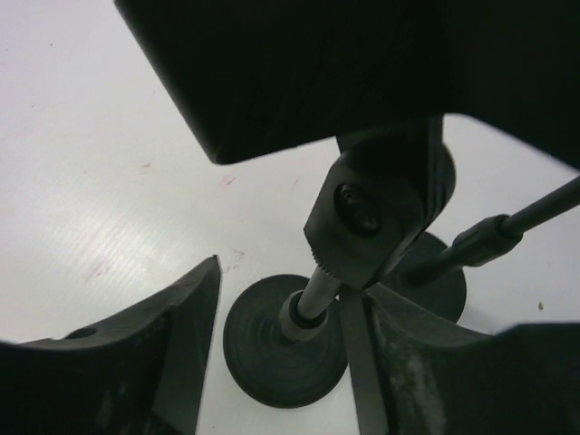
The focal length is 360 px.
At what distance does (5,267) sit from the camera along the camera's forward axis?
309 millimetres

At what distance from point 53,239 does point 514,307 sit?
1.443 feet

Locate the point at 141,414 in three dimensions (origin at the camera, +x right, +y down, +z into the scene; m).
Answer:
(-0.031, 0.041, 0.073)

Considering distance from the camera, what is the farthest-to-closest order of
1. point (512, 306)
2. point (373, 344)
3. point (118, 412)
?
1. point (512, 306)
2. point (373, 344)
3. point (118, 412)

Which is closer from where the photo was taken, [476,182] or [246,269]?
[246,269]

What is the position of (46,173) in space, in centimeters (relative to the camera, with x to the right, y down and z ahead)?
(-24.1, -4.5, 34.5)

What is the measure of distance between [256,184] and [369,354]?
0.944 ft

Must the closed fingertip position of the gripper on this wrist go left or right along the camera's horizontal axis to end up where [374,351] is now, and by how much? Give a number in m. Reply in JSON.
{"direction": "right", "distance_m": 0.026}

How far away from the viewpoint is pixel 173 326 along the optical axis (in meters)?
0.09

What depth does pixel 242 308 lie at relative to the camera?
30.6cm

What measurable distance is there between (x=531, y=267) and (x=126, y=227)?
1.322 feet

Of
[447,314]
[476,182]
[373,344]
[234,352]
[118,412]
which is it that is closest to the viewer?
[118,412]

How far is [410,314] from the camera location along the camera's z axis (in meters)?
0.09

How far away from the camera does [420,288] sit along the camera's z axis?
321 millimetres

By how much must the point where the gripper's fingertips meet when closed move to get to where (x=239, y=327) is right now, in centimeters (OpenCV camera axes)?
(-3.8, 7.1, 15.0)

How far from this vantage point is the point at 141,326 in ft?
0.26

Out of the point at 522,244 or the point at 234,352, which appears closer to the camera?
the point at 234,352

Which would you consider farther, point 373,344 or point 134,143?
point 134,143

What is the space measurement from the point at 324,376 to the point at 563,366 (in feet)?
0.92

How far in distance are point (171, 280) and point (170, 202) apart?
7.7cm

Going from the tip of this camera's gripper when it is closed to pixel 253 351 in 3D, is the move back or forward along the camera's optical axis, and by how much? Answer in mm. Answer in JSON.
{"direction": "forward", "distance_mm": 143}

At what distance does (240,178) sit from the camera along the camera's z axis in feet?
1.20

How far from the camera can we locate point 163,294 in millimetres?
103

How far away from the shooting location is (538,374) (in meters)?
0.03

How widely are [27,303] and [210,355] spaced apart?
163 millimetres

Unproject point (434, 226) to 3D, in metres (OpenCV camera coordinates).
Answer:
(0.146, 0.007, 0.366)

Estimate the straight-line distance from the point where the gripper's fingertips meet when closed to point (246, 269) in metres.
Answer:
0.19
